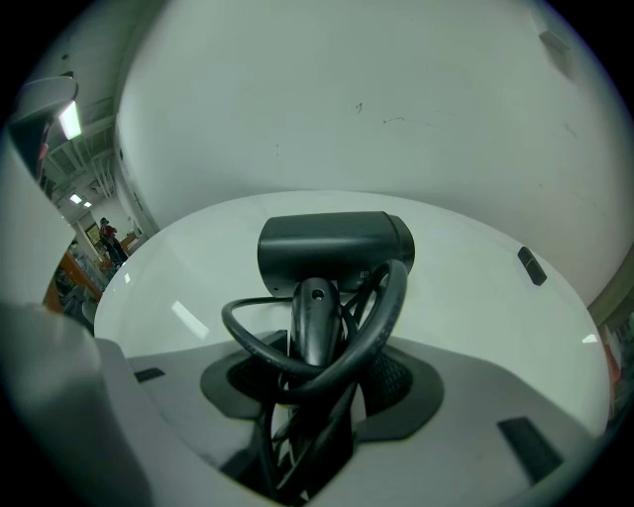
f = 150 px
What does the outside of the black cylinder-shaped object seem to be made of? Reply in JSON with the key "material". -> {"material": "plastic"}
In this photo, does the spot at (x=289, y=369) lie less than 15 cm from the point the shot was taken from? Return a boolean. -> true
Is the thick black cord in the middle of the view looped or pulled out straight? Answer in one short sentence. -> The cord is looped.
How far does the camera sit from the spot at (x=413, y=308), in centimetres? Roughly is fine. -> 15
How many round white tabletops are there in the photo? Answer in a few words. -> Just one.
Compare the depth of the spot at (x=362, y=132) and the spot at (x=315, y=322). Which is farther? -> spot at (x=362, y=132)
